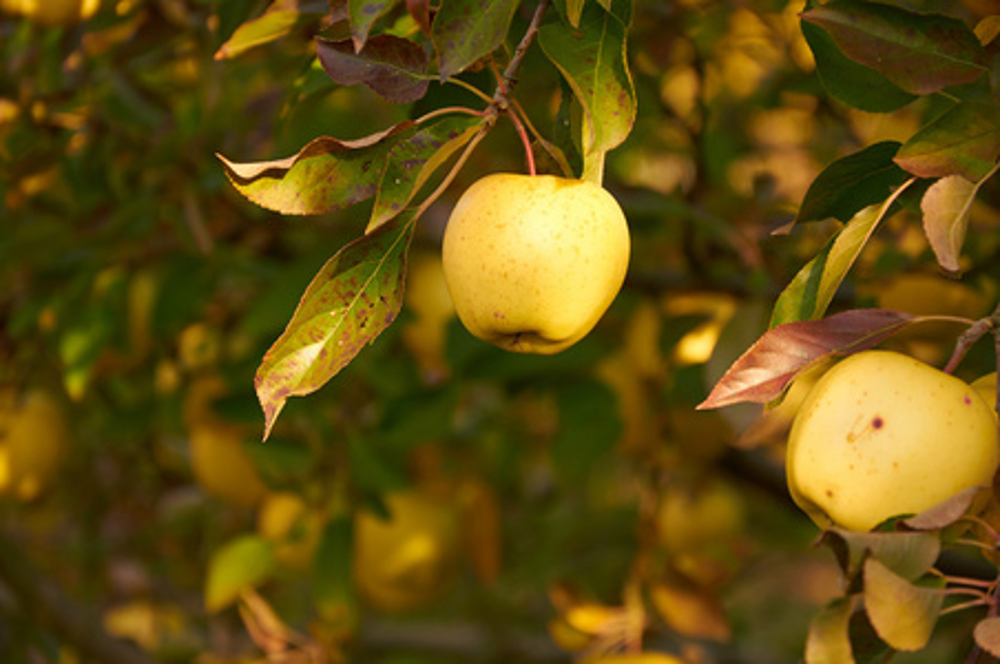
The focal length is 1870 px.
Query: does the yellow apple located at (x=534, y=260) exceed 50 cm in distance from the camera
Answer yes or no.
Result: Yes
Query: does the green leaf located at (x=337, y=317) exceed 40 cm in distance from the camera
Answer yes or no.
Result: Yes
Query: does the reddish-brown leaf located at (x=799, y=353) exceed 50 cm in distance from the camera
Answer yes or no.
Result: Yes
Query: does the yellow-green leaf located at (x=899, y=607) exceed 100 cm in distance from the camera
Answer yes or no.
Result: No
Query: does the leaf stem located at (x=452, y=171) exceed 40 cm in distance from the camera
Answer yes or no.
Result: Yes
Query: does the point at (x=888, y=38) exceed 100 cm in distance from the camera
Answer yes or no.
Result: No
